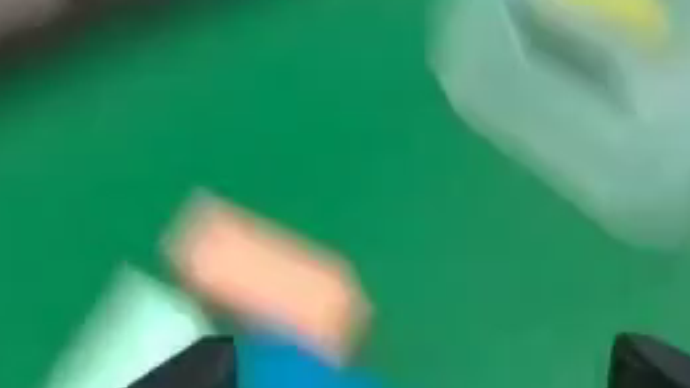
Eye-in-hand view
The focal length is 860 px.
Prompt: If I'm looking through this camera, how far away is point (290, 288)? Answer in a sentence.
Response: I'd say 29.0 centimeters.

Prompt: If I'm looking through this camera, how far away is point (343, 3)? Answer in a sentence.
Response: I'd say 40.4 centimeters.

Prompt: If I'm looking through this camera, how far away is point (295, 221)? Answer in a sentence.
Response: I'd say 32.5 centimeters.

